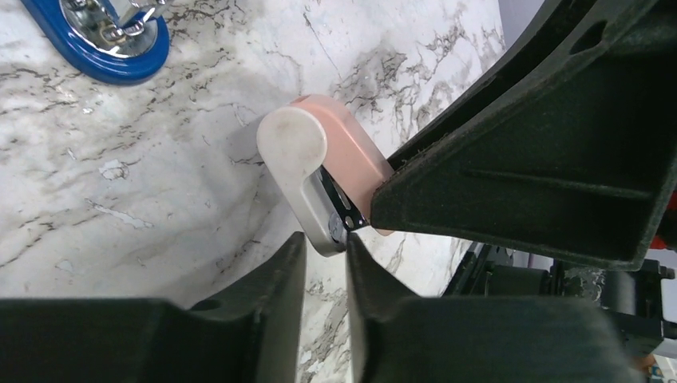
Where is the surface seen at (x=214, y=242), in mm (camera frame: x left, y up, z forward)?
(56, -20, 152)

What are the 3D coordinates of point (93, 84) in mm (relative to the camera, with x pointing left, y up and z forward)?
(86, 39, 119)

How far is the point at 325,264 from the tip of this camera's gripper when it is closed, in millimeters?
59

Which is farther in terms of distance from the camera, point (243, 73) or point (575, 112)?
point (243, 73)

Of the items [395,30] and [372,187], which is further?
[395,30]

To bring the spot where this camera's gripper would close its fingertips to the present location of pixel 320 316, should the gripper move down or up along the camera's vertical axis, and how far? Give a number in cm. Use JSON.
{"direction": "down", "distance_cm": 5.1}

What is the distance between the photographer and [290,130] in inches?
4.71

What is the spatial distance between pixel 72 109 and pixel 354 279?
0.357 ft

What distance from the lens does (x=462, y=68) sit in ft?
1.22

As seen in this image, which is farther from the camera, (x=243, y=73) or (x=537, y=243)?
(x=243, y=73)

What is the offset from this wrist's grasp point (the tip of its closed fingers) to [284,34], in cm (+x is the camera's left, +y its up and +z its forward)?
(2.3, 10.5, 3.5)

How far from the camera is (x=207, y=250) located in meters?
0.15

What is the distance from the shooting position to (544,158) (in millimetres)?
102

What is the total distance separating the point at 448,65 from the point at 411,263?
0.658 feet

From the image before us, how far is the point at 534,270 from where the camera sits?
36.3 cm

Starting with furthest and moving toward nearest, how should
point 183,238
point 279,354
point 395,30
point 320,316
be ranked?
point 395,30
point 320,316
point 183,238
point 279,354

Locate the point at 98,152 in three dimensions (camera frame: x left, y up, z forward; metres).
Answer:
(0.085, 0.015, 0.120)

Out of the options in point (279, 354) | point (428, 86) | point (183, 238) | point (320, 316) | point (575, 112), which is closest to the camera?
point (279, 354)

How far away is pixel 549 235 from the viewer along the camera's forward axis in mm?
109

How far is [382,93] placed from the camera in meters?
0.25

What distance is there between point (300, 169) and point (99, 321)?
0.313 feet

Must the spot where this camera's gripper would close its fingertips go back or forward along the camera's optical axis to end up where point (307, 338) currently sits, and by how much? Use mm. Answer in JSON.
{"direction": "forward", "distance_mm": 43}

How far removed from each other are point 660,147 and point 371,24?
7.97 inches

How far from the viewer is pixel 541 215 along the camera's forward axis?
11.0 cm

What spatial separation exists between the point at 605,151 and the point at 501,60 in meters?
0.05

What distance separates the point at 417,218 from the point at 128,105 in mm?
114

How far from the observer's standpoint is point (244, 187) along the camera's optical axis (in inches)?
6.46
